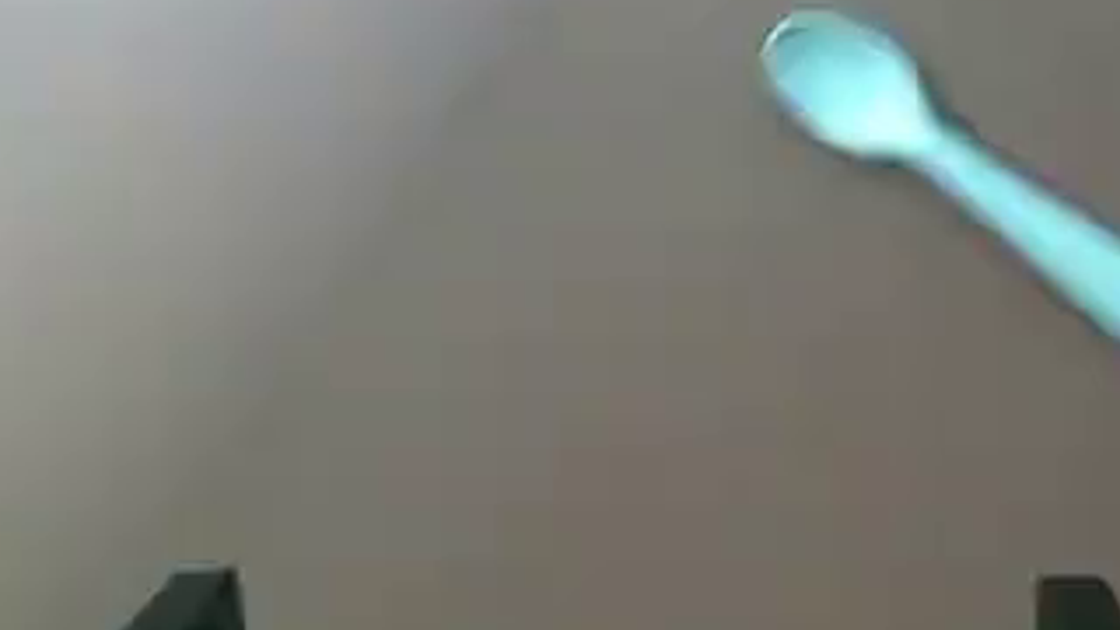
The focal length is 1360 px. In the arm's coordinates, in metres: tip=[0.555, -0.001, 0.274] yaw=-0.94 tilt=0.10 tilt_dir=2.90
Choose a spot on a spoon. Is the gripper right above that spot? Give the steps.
Spoon: pixel (971, 180)
Going straight down, the gripper lands at: (768, 134)
Offset right in the picture ~ 0.062 m
Offset up in the picture ~ -0.015 m
Picture right, in the arm's axes = (cos(yaw), sin(yaw)) = (cos(-0.94), sin(-0.94)) = (0.590, -0.808)
Picture up, in the arm's axes = (-sin(yaw), cos(yaw)) = (0.808, 0.590)
Move = offset right * picture right + offset up * picture up = 0.062 * (0.590, -0.808) + (-0.015) * (0.808, 0.590) = (0.024, -0.059) m
Target = tip + move = (0.555, -0.001) + (0.024, -0.059) = (0.579, -0.060) m
Length of the move = sqrt(0.024**2 + (-0.059)**2) = 0.064 m
Lined up (within 0.02 m)? 0.064 >= 0.02, so no
